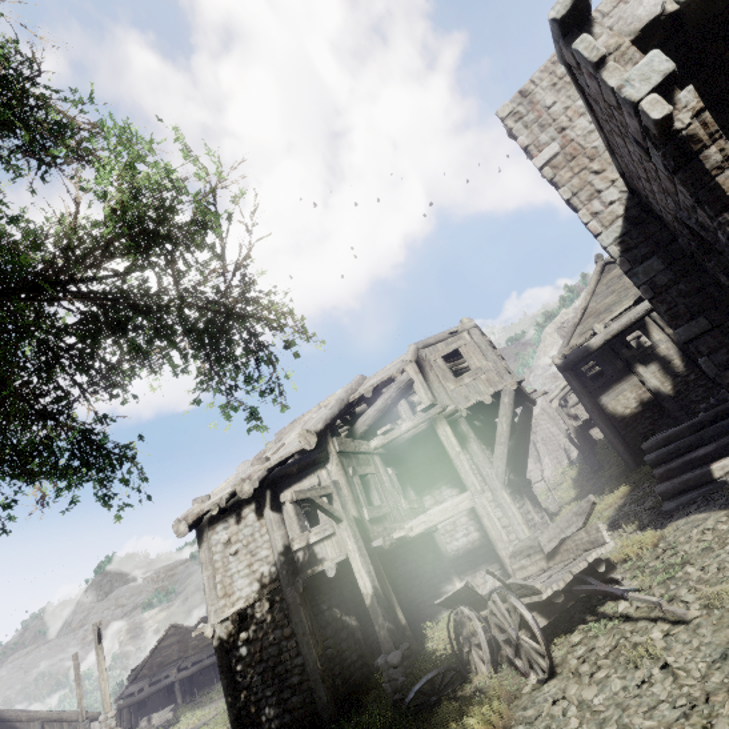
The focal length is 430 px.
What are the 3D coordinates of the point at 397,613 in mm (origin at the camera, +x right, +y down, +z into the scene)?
(769, 5683, 9605)

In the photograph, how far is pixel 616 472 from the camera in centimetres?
1910

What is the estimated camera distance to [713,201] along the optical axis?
4897mm

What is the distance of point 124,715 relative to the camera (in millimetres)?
35476

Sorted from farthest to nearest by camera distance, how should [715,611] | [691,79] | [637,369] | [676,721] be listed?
[637,369] → [691,79] → [715,611] → [676,721]

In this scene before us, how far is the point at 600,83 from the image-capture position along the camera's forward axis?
206 inches

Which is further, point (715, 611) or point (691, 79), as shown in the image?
point (691, 79)

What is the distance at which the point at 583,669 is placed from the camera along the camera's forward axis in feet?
16.6

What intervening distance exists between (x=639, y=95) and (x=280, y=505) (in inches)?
447

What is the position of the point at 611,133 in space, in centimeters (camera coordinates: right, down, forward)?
(423, -393, 715)

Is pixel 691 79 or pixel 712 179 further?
pixel 691 79

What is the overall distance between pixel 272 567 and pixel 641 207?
42.0 ft

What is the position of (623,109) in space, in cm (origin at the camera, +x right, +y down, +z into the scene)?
(324, -317, 521)

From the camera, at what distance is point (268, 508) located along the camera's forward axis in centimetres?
1170

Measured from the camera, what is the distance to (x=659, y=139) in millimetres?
4794

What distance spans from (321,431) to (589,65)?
9.15 metres

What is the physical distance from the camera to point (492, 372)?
1463 cm

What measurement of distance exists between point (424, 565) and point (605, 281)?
15.9 m

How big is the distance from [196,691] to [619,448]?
37.9 metres

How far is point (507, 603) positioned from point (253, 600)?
7.44m

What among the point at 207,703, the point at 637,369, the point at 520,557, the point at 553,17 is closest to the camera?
the point at 553,17

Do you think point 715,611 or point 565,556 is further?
point 565,556

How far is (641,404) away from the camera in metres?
18.7
